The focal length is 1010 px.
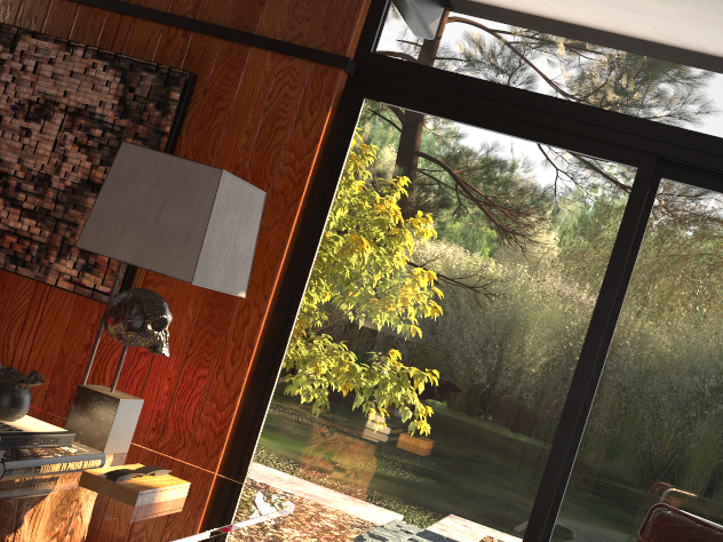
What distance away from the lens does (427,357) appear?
3.42 m

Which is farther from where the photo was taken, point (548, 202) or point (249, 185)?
point (548, 202)

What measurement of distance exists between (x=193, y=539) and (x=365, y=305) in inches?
63.6

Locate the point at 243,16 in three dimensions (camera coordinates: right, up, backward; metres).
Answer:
(-0.42, 0.90, -3.68)

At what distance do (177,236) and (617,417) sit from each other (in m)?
1.64

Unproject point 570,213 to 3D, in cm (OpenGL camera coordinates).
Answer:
(69, 19, -335)

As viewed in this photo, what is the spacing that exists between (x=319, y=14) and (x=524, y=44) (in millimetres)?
722

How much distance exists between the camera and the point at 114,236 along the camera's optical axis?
7.92 feet

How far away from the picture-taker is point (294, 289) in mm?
3568

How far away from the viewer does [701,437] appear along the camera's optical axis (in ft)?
10.4

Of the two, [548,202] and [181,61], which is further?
[181,61]

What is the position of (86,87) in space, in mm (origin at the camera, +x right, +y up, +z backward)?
(-985, 657, -3743)

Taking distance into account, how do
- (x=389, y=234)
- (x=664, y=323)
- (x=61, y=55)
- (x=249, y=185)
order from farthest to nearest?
(x=61, y=55) > (x=389, y=234) > (x=664, y=323) > (x=249, y=185)

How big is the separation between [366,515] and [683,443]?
3.53 ft

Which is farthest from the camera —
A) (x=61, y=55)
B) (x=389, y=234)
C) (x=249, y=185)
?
(x=61, y=55)

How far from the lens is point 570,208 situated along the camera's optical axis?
3349 millimetres

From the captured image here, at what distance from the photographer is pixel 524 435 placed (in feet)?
10.8

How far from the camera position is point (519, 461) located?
3.29 metres

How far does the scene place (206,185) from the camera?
7.82 feet

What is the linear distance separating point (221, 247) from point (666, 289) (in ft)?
5.14

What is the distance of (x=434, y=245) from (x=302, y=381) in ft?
2.16

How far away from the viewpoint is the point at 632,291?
3301 mm
